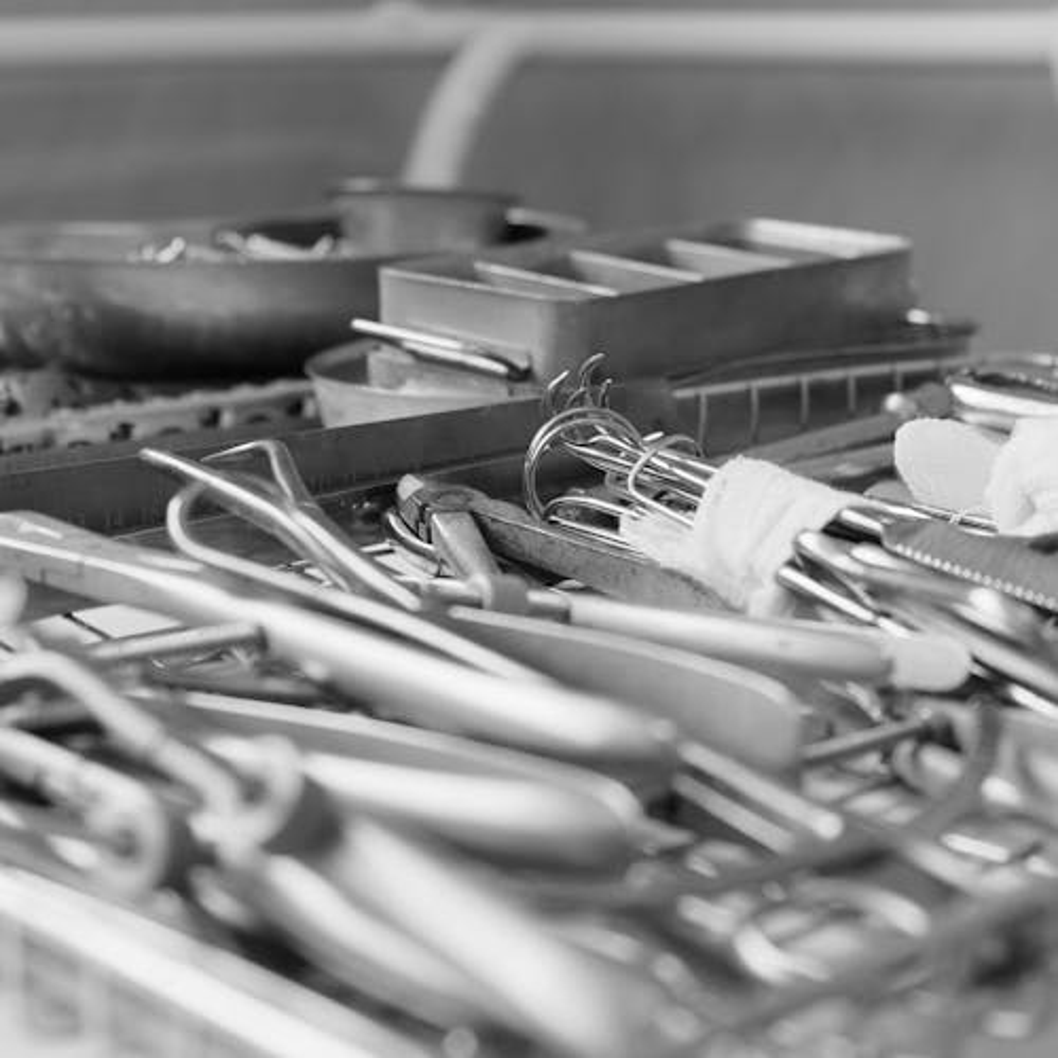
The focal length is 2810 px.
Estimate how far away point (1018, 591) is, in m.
0.75
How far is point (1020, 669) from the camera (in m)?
0.72
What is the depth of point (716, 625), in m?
0.71
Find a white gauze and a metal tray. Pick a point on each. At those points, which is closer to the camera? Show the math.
White gauze: pixel (741, 532), depth ≈ 79.1 cm
Metal tray: pixel (661, 295), depth ≈ 100.7 cm
Comparison: 79.1 < 100.7
Answer: white gauze
